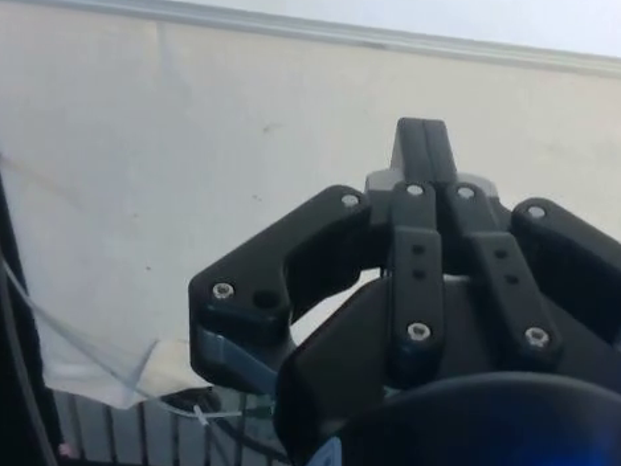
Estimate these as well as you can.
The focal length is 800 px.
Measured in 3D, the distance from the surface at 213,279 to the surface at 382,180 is 0.064 metres.
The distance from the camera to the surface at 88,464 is 1.042 metres.
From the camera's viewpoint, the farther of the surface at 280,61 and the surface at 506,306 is the surface at 280,61.
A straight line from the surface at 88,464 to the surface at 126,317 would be 0.313 metres long.
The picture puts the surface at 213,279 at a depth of 0.161 metres.
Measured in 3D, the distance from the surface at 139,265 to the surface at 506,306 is 0.663 metres.
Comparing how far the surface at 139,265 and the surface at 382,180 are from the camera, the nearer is the surface at 382,180.
